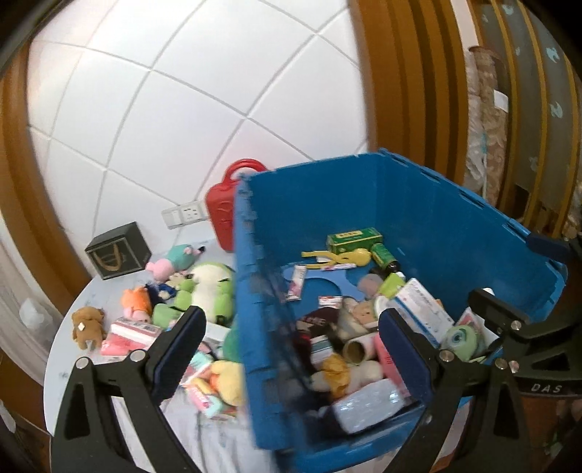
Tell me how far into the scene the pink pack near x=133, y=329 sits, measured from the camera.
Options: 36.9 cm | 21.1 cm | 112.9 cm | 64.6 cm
36.9 cm
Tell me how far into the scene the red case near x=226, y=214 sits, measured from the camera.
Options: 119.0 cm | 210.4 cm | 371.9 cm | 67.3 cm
67.3 cm
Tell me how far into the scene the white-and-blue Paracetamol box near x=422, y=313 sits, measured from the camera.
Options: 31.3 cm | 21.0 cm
31.3 cm
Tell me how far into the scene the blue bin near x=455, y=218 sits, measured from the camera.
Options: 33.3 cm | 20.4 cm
33.3 cm
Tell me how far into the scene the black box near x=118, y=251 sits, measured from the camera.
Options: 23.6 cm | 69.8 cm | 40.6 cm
69.8 cm
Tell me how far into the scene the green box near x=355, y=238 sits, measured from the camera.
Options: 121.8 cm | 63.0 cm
63.0 cm
